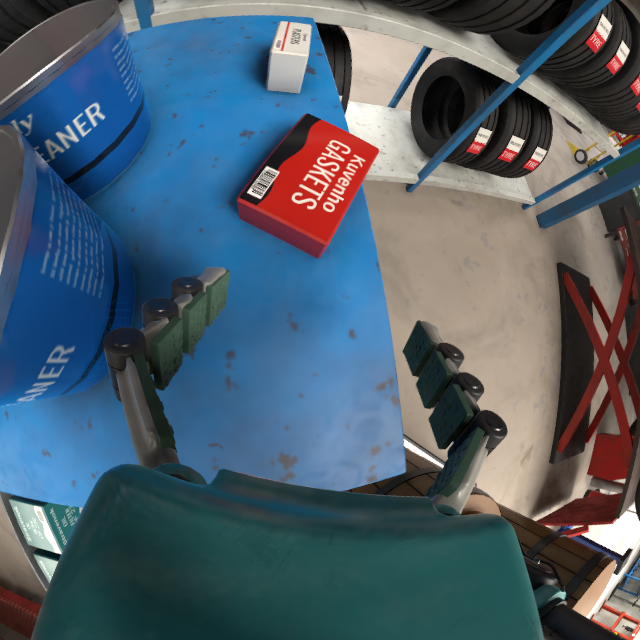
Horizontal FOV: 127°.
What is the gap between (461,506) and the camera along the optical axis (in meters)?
0.063

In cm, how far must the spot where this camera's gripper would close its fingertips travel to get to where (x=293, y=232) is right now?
9.4

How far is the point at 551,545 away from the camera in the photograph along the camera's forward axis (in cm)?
41.8

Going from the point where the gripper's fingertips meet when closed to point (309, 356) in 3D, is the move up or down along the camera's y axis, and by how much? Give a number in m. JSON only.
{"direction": "down", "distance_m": 0.031}

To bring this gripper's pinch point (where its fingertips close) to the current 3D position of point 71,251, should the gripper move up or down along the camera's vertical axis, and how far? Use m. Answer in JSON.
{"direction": "up", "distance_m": 0.035}

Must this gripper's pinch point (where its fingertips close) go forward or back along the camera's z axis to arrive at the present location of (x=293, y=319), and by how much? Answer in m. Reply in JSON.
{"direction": "forward", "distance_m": 0.083}

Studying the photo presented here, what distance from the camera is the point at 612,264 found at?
2.013 metres

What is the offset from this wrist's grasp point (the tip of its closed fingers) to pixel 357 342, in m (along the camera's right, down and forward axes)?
(0.031, 0.020, 0.092)

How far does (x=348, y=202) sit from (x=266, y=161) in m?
0.076

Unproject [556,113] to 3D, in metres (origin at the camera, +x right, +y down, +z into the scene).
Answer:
(3.324, -2.902, 2.301)

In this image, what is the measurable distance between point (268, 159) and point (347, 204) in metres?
0.076

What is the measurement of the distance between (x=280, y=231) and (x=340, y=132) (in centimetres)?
11.4

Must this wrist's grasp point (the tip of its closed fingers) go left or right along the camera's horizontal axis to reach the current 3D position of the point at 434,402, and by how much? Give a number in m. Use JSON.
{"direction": "right", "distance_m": 0.052}

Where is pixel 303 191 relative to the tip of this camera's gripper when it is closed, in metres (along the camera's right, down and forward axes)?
(-0.014, -0.100, 0.061)

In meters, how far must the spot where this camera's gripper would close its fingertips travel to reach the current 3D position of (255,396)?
0.106

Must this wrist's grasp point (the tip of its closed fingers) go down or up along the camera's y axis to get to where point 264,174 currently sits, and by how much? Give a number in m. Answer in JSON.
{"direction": "up", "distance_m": 0.114}

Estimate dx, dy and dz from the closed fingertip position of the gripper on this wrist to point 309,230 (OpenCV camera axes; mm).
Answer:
(-8, -66, 58)

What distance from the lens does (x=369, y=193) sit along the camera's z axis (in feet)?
4.436

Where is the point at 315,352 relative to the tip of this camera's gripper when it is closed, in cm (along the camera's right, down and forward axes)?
(-0.4, 2.8, 8.4)

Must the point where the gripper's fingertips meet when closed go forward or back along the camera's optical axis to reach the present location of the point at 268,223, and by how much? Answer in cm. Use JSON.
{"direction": "forward", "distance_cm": 6.7}
